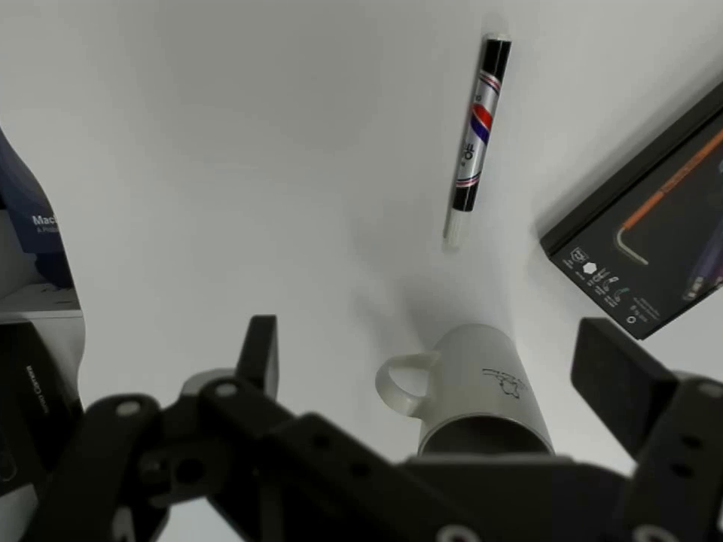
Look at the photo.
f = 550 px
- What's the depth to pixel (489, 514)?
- 8.5 centimetres
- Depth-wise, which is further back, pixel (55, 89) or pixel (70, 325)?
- pixel (70, 325)
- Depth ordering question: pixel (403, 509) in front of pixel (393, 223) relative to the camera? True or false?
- true
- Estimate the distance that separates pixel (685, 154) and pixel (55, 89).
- 44.9 centimetres
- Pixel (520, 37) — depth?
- 36.5 centimetres
